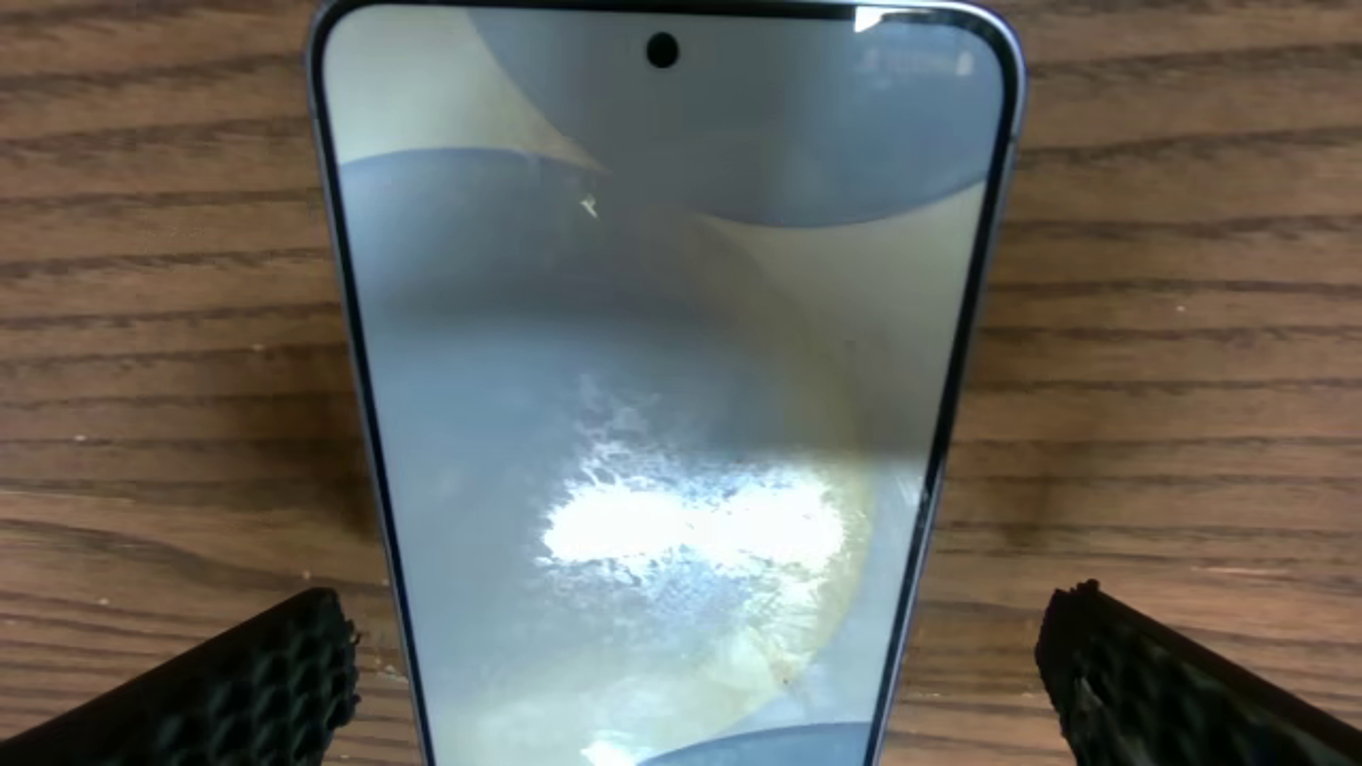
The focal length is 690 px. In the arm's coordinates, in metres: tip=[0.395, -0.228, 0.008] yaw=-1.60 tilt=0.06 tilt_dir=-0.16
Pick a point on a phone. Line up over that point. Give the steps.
Phone: at (665, 192)
Going straight down, the gripper lands at: (676, 602)
Offset right in the picture ≈ -0.002 m
Offset up in the picture ≈ 0.058 m
Picture right, in the arm's axes = (cos(yaw), sin(yaw)) = (cos(-1.60), sin(-1.60)) = (-0.029, -1.000)
Picture up, in the arm's axes = (-sin(yaw), cos(yaw)) = (1.000, -0.029)
Move = offset right × picture right + offset up × picture up = -0.002 × (-0.029, -1.000) + 0.058 × (1.000, -0.029) = (0.058, 0.000) m
New position = tip + move = (0.395, -0.228) + (0.058, 0.000) = (0.453, -0.228) m
Distance to move = √(0.058² + 0.000²) = 0.058 m
Lined up to begin with (within 0.02 m)? 0.058 ≥ 0.02, so no
